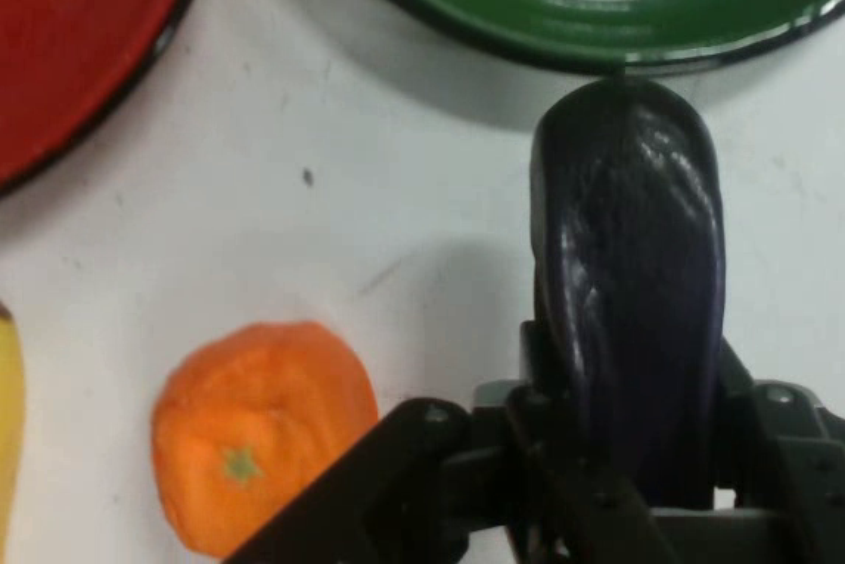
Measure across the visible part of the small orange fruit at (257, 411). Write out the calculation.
Real size: about 6.0 cm
Edge pixels: (161, 499), (339, 338)
Size in the image = sqrt((339 - 161)^2 + (499 - 338)^2) = 240 px
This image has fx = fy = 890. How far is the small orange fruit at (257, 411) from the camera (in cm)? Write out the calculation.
Distance from the camera = focal length * real size / size in the image = 890 * 6.0 / 240 = 22.2 cm
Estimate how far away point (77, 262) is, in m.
0.262
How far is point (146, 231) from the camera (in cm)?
26.4
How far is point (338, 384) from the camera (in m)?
0.226
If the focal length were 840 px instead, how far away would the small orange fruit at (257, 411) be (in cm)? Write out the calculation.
Distance from the camera = focal length * real size / size in the image = 840 * 6.0 / 240 = 21.0 cm
